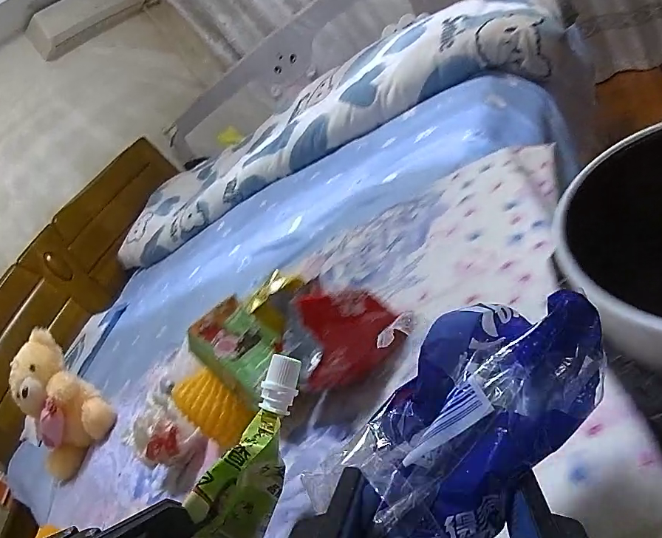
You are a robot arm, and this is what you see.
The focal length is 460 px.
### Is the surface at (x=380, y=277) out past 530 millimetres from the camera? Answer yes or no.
No.

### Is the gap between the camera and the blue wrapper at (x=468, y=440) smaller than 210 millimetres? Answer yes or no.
Yes.

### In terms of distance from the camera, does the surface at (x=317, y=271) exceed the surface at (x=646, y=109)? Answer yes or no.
No.

